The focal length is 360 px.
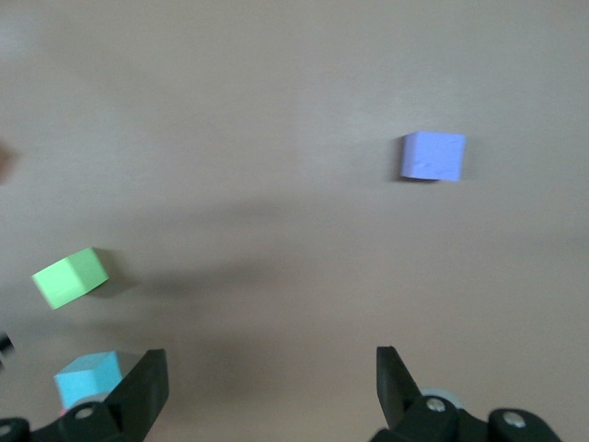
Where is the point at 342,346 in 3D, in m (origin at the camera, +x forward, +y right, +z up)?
(0.564, 0.073, -0.197)

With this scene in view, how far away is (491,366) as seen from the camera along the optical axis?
55.3 centimetres

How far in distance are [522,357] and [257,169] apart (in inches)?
19.71

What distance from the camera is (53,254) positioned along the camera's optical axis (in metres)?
0.573

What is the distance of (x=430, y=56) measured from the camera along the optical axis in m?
0.490

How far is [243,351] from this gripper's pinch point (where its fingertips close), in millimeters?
446

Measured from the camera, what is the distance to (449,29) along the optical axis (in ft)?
1.584

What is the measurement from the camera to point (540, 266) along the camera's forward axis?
524mm

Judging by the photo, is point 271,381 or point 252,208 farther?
point 271,381

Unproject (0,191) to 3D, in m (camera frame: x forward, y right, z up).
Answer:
(0.562, -0.472, 0.050)

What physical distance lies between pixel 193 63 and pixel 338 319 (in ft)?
1.439

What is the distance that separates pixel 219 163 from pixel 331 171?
0.549 ft

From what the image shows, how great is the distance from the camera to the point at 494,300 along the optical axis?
537 millimetres

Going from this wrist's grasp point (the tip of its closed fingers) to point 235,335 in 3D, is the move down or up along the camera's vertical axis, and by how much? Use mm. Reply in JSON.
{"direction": "down", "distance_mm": 123}

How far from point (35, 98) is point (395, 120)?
539mm

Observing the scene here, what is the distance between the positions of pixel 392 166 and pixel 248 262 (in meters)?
0.261

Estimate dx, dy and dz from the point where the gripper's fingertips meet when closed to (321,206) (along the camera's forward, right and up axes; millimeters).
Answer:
(368, 48, 83)

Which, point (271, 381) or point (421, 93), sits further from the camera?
point (271, 381)

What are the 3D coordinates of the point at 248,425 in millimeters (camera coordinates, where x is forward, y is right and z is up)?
(598, -82, -344)

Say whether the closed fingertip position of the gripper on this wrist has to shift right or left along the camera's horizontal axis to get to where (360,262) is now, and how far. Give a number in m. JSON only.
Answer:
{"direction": "right", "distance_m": 0.107}

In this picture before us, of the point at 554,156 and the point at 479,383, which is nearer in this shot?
the point at 554,156

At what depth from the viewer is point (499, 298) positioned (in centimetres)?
53.6

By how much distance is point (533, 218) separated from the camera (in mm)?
514

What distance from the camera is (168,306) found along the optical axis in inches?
22.58

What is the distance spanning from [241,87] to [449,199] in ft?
1.124
